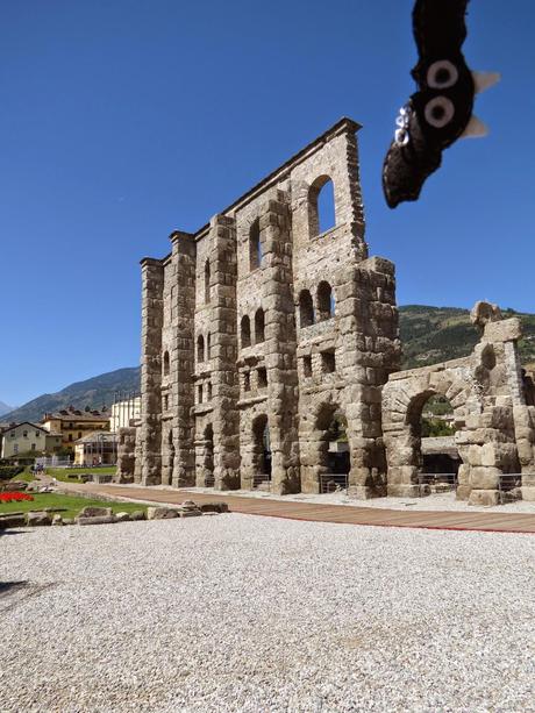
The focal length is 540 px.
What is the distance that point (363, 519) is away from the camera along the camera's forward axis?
1258 centimetres

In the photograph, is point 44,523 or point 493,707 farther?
point 44,523

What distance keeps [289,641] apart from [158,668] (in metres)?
1.16

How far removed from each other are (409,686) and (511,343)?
1441 cm

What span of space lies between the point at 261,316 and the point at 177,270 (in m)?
8.01

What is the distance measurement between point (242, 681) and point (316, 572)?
353 centimetres

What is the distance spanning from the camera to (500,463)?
13641mm

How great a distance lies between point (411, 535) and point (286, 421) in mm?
12179

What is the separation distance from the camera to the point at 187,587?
6.91 meters

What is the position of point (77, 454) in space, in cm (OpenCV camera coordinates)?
(-2509, 1289, 7169)

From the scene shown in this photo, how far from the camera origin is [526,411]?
14.8 meters

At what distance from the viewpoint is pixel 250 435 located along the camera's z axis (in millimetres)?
24844

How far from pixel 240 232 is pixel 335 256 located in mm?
8013

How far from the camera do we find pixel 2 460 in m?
53.7

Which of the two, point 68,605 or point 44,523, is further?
point 44,523

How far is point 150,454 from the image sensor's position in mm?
32438

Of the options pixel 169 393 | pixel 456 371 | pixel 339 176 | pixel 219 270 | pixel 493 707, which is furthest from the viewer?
pixel 169 393

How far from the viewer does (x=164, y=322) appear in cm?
3456

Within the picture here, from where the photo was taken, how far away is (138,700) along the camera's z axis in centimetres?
380

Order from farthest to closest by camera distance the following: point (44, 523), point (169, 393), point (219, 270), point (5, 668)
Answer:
point (169, 393), point (219, 270), point (44, 523), point (5, 668)

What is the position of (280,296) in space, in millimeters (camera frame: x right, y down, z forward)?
(571, -2581, 23188)

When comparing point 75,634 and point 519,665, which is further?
point 75,634

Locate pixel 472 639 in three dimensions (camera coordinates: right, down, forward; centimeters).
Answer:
(177, 243, 468)
